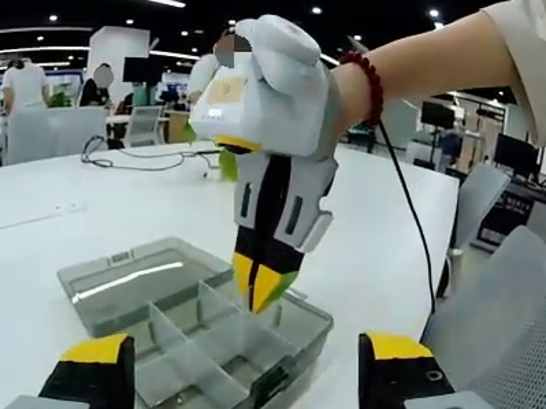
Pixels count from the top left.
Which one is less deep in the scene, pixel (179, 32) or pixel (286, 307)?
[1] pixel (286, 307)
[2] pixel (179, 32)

[1] pixel (286, 307)

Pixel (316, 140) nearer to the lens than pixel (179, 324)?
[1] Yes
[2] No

[1] Yes

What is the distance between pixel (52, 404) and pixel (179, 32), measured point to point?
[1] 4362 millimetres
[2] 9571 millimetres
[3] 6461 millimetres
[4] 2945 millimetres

[3] 6461 millimetres

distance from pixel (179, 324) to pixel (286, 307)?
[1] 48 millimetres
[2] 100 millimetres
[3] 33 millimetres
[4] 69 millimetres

[2] 100 millimetres

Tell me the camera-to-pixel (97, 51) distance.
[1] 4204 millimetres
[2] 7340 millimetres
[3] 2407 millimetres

[1] 4204 millimetres

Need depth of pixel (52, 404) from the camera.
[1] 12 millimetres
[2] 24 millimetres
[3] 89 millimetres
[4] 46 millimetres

[4] 46 millimetres

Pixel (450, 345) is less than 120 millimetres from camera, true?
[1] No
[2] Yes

[1] No

